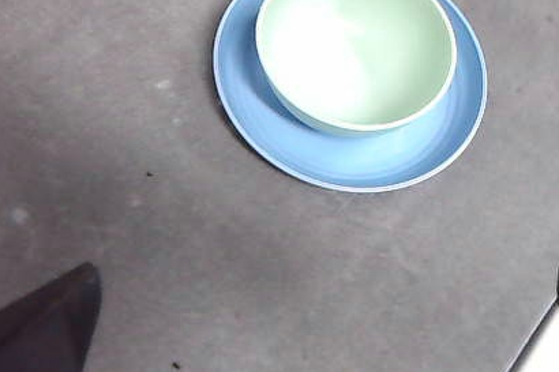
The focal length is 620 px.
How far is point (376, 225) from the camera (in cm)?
42.2
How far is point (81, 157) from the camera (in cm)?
41.0
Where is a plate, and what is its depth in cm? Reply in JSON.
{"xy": [398, 158], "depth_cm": 44.1}
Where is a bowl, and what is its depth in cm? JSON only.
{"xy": [353, 38], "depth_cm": 48.2}
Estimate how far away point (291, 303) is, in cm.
38.8
